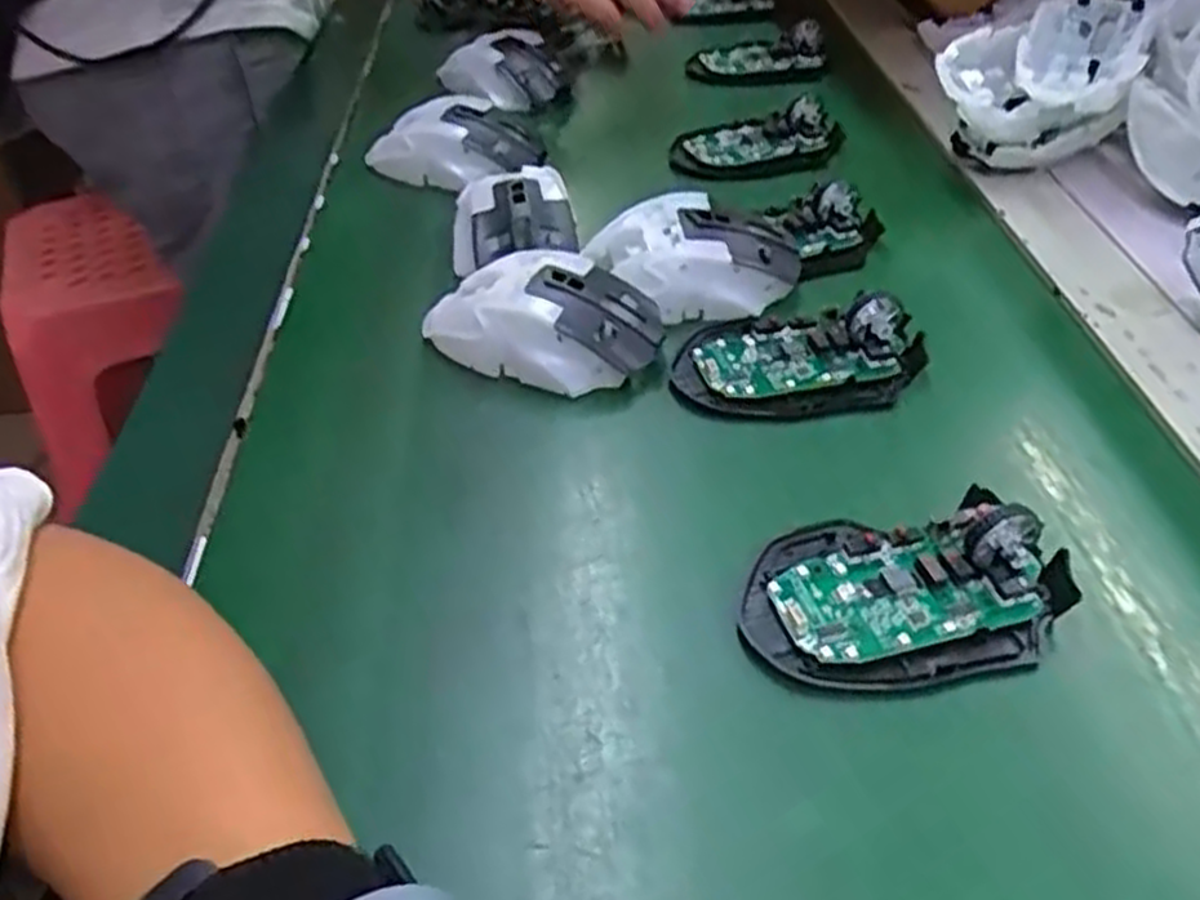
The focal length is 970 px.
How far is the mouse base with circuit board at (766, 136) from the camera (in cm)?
58.8
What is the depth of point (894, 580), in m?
0.316
